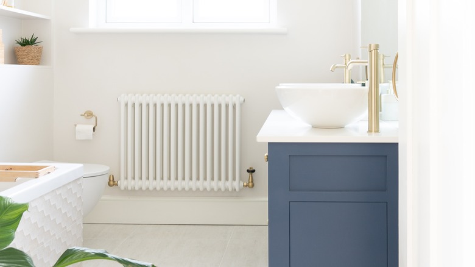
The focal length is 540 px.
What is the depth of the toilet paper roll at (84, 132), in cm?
328.5
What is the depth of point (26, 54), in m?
3.17
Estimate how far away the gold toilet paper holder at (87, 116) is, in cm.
335.2
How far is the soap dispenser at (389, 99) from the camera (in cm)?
216.8
